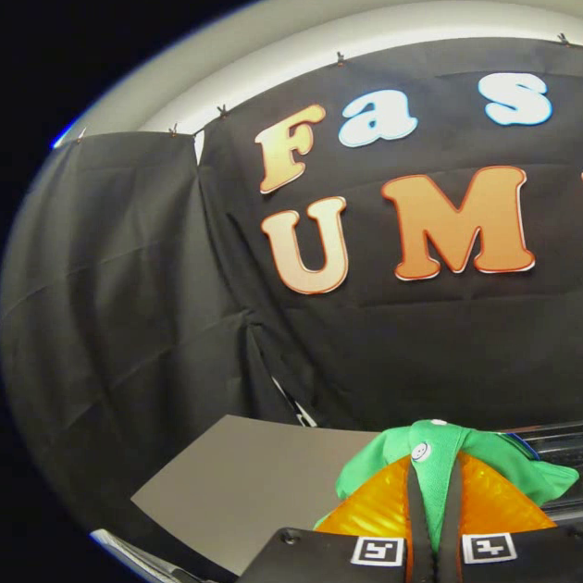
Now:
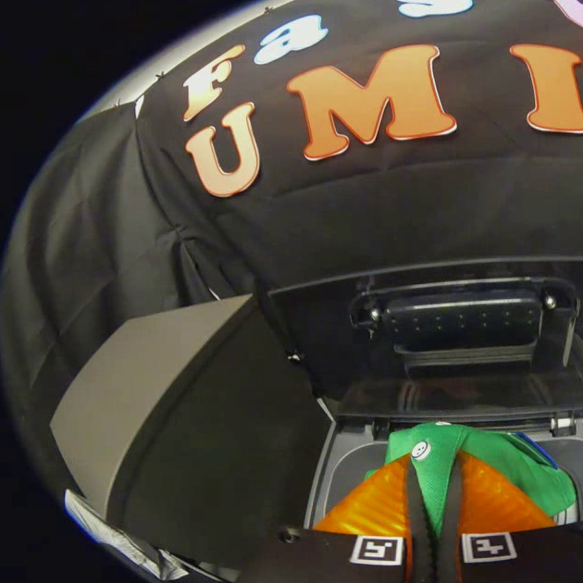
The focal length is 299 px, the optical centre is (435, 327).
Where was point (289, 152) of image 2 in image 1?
[379, 265]
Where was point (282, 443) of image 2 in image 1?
hidden
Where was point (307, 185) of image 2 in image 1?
[393, 302]
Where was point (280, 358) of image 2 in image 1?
hidden
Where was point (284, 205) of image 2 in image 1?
[365, 316]
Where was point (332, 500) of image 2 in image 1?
hidden
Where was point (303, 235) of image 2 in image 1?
[382, 347]
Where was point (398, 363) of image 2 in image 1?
hidden
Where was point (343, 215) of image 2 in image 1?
[425, 334]
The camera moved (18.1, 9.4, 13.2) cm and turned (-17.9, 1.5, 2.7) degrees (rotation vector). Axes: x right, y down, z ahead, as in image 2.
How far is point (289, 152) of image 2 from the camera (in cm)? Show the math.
Match in image 1: (379, 265)
Lens distortion: too large to triangulate
Depth ≈ 57.3 cm
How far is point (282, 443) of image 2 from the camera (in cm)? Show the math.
Match in image 1: hidden, so can't triangulate
Depth ≈ 31.2 cm
